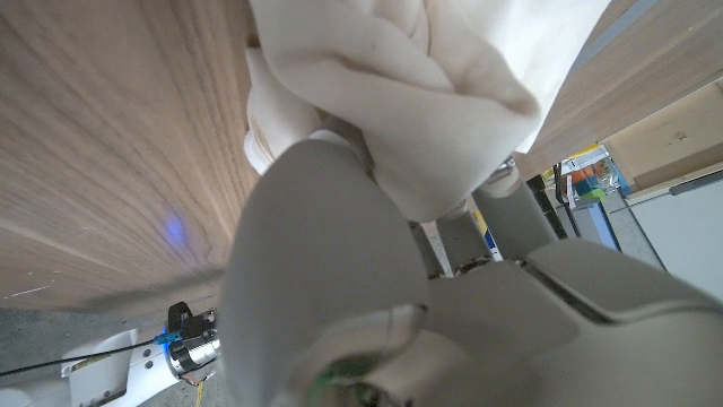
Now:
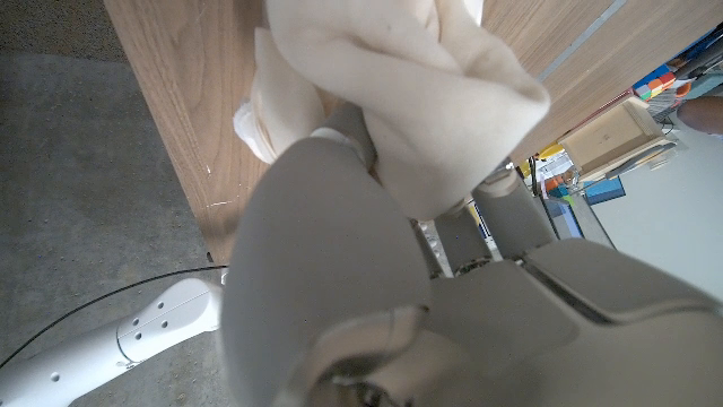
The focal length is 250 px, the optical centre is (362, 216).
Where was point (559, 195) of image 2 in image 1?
[587, 189]
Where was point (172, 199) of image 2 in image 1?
hidden
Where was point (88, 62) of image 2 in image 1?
out of view
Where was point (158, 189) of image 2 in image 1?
hidden
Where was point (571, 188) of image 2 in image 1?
[602, 181]
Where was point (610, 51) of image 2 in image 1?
out of view
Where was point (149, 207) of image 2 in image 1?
hidden
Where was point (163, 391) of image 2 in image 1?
out of view
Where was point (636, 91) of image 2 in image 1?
out of view
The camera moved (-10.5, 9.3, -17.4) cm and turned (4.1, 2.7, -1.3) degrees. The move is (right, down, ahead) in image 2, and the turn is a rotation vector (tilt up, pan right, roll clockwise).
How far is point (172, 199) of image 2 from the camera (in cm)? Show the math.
Match in image 1: hidden, so can't triangulate
Depth ≈ 84.5 cm
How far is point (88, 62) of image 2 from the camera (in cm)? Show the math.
Match in image 1: out of view, so can't triangulate
Depth ≈ 89.1 cm
